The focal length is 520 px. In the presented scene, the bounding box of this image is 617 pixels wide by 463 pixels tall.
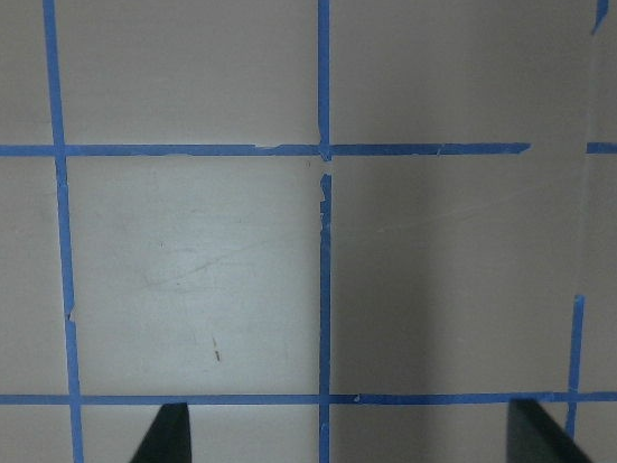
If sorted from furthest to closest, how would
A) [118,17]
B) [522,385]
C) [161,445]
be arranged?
[522,385], [118,17], [161,445]

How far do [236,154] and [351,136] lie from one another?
104mm

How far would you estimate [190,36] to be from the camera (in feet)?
1.484

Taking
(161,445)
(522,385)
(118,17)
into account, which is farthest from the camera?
(522,385)

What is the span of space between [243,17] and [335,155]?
0.144 meters

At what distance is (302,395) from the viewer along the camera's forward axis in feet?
1.658

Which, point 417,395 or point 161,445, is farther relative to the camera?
point 417,395

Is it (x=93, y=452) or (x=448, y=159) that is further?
(x=93, y=452)

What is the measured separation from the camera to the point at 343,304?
492 millimetres

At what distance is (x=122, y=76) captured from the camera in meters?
0.457

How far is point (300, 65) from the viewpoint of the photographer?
45.7 cm

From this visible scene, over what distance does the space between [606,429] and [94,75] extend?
23.21 inches

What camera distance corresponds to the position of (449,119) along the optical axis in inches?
18.36

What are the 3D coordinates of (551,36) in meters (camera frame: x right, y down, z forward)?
(0.214, -0.172, 0.456)

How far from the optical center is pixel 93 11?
0.448m

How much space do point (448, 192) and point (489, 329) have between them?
138mm

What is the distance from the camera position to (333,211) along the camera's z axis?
1.569 ft

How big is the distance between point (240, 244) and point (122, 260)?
11.1 centimetres

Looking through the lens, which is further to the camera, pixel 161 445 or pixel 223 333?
pixel 223 333

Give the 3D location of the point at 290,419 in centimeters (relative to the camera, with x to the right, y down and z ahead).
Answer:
(-1.8, 18.4, 50.9)

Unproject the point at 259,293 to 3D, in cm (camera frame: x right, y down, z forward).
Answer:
(-4.6, 5.8, 48.9)

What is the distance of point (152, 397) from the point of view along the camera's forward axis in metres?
0.504

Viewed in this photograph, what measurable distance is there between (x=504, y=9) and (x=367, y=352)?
1.095 ft
